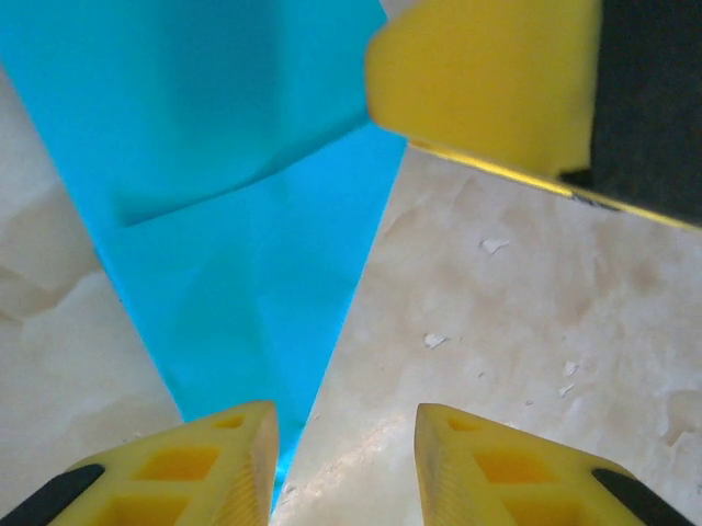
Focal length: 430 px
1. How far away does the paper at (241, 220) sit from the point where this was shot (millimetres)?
Close to 136 millimetres.
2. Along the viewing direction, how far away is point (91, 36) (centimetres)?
I'd say 11.9 centimetres.
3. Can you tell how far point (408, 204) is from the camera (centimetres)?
Roughly 17.0 centimetres from the viewpoint.
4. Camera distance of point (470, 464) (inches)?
The depth is 2.6 inches.
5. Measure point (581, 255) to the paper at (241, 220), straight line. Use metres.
Roughly 0.173 metres.
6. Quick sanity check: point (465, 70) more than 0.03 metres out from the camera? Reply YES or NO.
YES
